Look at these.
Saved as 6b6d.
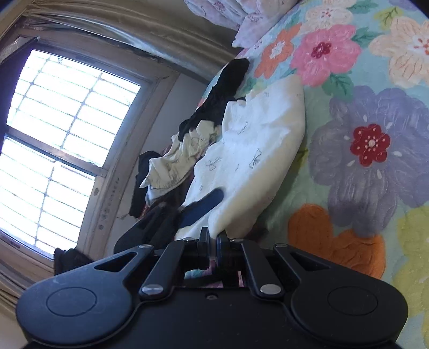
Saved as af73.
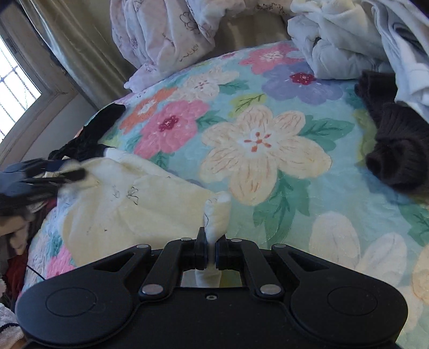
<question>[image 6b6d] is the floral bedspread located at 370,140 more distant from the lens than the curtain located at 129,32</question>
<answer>No</answer>
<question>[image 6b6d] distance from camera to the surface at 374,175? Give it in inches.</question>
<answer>Around 5.4 in</answer>
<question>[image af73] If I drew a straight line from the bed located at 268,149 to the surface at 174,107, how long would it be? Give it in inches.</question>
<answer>Around 10.1 in</answer>
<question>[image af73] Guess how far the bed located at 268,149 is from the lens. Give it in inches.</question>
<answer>Around 9.3 in</answer>
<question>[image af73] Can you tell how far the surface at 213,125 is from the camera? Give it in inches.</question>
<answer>Around 12.2 in</answer>
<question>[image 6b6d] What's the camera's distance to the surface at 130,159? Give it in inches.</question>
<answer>Around 43.9 in</answer>
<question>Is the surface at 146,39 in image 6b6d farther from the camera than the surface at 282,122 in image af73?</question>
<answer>Yes</answer>
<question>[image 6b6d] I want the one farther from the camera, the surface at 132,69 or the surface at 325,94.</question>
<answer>The surface at 132,69</answer>
